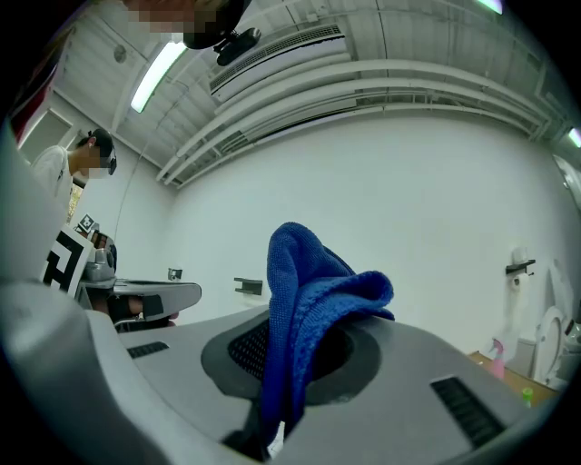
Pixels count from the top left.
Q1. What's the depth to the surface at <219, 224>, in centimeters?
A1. 131.1cm

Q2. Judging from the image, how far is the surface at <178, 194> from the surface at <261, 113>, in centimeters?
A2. 249.0cm

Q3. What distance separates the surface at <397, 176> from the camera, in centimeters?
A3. 76.2cm

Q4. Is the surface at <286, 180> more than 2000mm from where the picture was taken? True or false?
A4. false

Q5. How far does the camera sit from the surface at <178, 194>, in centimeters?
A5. 237.4cm

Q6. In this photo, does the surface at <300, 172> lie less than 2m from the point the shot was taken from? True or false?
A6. true

